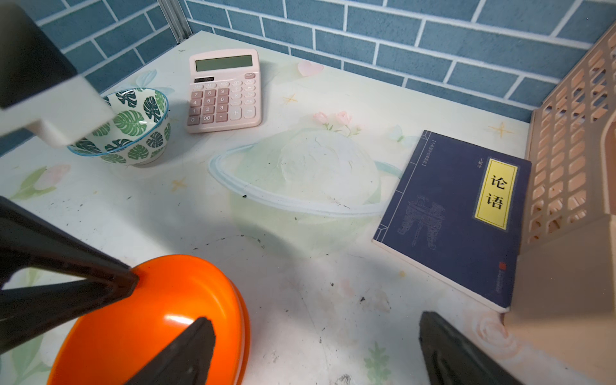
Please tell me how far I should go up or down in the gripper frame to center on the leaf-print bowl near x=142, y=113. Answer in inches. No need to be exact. Up 2 inches.
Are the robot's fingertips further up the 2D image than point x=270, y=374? Yes.
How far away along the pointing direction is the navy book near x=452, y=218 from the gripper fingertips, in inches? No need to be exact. 6 inches.
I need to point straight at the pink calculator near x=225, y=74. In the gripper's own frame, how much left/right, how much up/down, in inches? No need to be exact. Left 6 inches / up 4 inches.
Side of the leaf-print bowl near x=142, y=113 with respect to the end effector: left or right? Left.
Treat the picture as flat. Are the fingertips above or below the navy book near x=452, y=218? Below.
